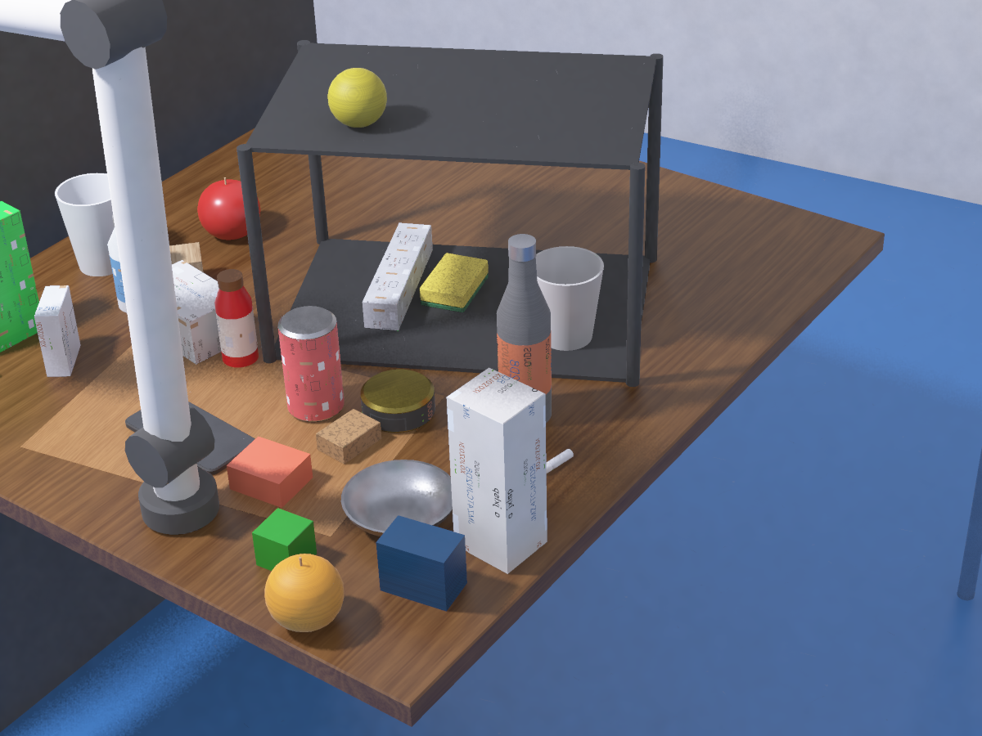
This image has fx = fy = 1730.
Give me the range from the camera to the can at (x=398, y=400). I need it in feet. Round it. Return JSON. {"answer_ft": 6}
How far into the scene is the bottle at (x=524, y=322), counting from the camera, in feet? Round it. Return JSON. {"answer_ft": 6}
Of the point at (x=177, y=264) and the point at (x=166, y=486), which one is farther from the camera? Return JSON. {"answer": "point at (x=177, y=264)"}
